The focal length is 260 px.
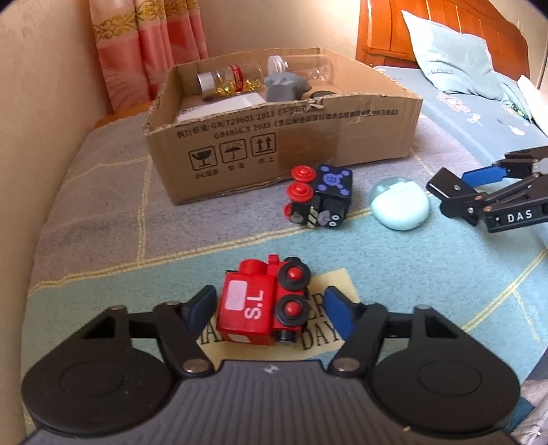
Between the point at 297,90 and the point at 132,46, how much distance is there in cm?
37.8

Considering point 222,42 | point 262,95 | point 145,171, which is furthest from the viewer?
point 222,42

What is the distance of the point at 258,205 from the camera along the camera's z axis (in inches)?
8.33

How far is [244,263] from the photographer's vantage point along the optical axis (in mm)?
140

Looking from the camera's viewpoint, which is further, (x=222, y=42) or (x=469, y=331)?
(x=222, y=42)

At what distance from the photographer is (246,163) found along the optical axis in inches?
7.91

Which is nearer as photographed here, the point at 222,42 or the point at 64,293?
the point at 64,293

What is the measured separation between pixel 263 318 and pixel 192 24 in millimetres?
782

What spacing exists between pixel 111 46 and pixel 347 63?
0.45 meters

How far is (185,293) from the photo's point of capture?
166 millimetres

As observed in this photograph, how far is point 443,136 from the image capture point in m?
0.30

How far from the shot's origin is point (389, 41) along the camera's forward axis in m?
0.78

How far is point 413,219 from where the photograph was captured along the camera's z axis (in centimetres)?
18.1

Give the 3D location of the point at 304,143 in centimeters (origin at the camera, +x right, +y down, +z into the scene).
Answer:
(2.7, -7.1, 20.0)

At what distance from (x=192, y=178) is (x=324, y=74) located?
0.31 m

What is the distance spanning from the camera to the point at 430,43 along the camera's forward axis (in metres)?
0.70

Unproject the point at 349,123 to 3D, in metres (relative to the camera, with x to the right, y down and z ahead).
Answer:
(0.066, -0.090, 0.196)

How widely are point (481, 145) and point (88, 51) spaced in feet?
3.19

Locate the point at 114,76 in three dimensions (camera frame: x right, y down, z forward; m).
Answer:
(-0.332, -0.323, 0.391)

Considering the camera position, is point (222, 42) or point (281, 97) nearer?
point (281, 97)

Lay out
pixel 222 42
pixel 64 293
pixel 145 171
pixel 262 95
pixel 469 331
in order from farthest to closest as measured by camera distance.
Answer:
pixel 222 42
pixel 262 95
pixel 145 171
pixel 64 293
pixel 469 331

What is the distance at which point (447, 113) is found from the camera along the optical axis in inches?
23.86

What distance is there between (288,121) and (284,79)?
0.11m
